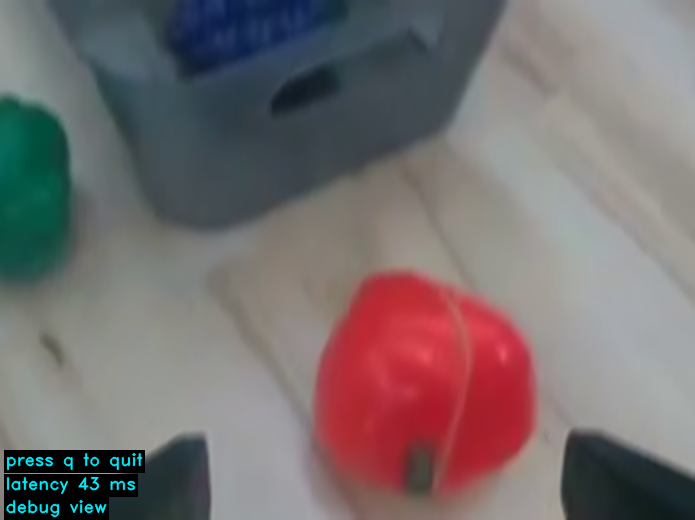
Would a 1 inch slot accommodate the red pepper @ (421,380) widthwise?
No

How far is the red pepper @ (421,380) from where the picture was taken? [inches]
Measured from the camera, the red pepper @ (421,380) is 7.6 inches away.

